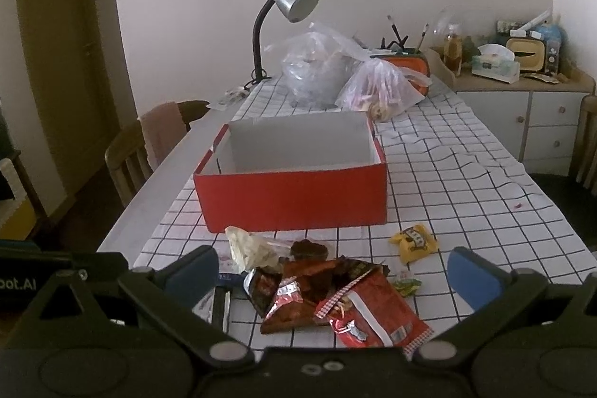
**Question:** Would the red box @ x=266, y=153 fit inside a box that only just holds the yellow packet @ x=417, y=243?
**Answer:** no

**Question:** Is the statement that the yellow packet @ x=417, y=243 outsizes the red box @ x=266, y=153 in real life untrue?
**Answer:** yes

